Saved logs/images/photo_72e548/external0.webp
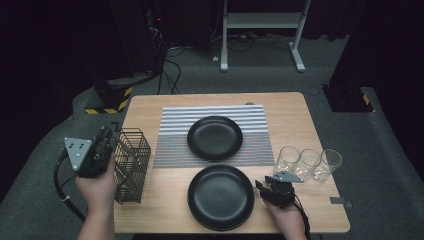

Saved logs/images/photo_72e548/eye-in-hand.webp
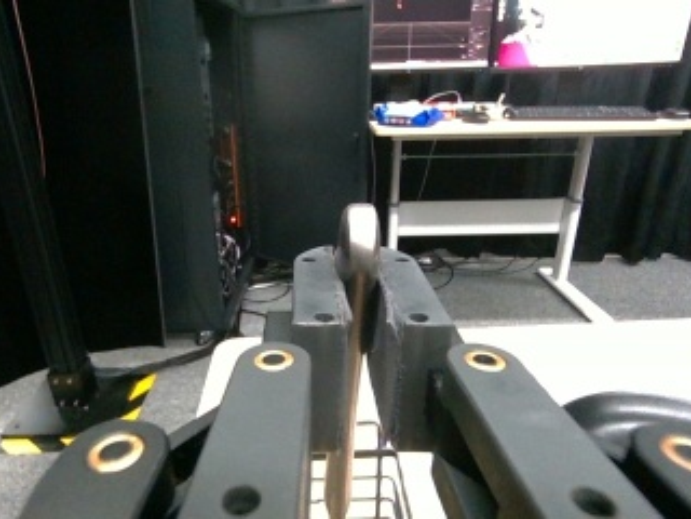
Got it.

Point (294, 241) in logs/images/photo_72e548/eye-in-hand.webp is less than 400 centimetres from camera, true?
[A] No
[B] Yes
[B]
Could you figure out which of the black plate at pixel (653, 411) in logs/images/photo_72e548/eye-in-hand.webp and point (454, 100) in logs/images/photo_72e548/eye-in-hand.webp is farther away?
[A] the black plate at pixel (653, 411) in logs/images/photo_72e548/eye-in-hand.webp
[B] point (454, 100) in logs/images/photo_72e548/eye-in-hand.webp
[B]
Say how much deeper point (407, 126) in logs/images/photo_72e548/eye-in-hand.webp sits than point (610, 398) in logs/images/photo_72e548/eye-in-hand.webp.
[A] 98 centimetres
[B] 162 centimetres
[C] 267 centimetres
[A]
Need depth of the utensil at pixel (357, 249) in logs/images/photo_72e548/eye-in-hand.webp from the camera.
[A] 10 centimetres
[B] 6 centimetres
[A]
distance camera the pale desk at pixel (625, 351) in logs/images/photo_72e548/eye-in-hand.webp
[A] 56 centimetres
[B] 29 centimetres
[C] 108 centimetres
[A]
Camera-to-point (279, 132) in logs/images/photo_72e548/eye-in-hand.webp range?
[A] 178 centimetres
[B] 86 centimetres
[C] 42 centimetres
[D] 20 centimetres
[A]
